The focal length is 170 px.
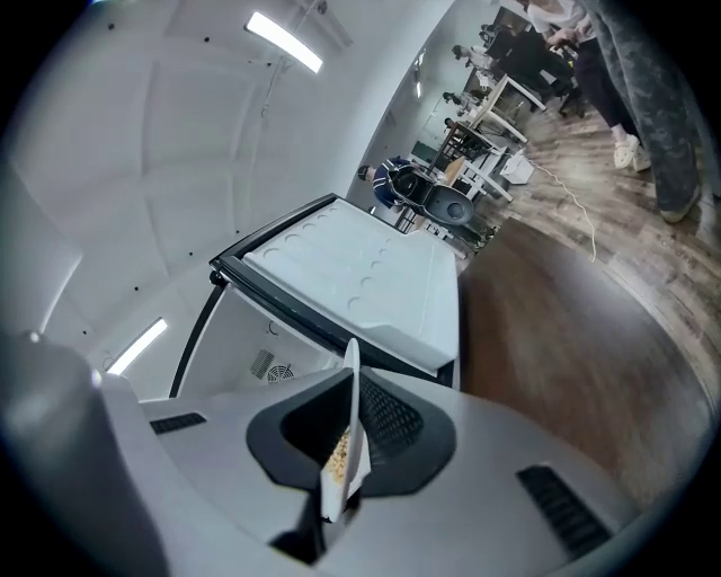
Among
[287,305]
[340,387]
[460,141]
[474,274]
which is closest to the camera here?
[340,387]

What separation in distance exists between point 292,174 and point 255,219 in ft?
4.397

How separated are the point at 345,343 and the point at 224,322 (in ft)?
0.979

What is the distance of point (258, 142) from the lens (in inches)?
82.99

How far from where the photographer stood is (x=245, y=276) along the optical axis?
8.76 inches

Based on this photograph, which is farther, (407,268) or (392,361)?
(407,268)

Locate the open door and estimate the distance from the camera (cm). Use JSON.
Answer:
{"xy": [362, 271], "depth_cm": 32.3}

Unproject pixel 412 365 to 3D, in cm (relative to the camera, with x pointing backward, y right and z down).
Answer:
(-24.7, 8.3, 12.6)

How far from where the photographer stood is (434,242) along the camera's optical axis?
0.473 meters

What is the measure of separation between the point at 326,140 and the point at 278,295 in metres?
3.510

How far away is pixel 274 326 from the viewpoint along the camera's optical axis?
447 mm

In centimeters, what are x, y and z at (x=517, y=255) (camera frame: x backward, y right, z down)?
(-29.7, 35.2, -6.8)

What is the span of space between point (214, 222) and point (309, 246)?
11.632 feet

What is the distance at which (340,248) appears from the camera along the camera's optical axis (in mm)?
342

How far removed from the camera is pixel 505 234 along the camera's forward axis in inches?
14.80

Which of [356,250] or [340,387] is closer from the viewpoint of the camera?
[340,387]

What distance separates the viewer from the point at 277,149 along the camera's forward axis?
2.549m

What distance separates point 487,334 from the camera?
27.1cm
